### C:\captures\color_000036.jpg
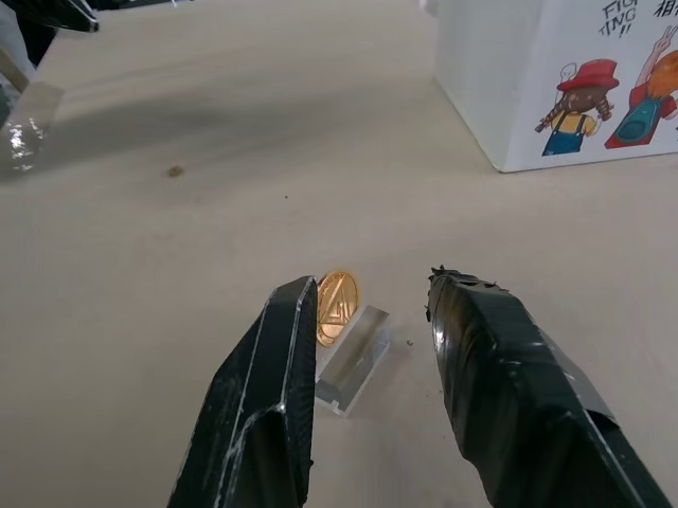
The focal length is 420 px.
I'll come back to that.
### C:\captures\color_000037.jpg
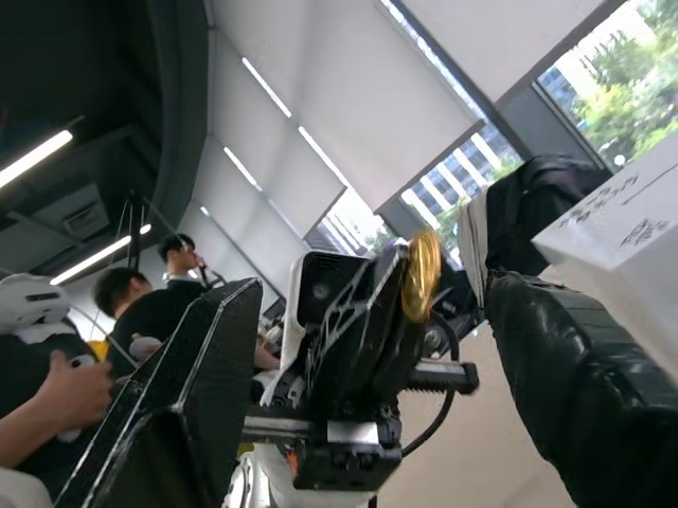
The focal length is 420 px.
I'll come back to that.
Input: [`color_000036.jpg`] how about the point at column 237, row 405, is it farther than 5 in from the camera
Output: no
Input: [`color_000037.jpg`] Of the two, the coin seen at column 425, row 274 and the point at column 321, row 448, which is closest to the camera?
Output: the coin seen at column 425, row 274
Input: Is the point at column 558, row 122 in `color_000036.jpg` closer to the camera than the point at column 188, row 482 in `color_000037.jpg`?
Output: no
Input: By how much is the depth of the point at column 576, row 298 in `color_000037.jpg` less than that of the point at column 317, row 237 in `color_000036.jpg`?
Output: 4.5 in
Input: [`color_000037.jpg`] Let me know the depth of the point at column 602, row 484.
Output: 2.5 in
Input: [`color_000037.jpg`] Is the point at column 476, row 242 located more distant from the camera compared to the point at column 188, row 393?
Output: yes
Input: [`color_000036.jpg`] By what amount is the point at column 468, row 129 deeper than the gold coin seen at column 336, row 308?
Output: 4.3 in
